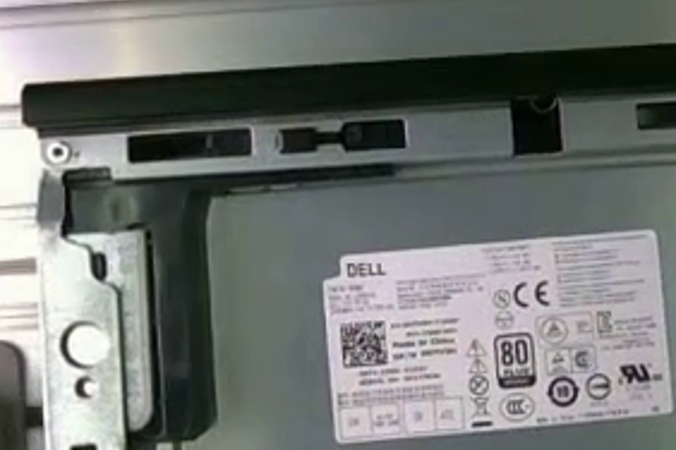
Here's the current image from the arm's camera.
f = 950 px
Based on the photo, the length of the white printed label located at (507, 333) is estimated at 0.08 meters.
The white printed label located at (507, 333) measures 0.04 meters across.
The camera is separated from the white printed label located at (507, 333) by 0.22 meters.
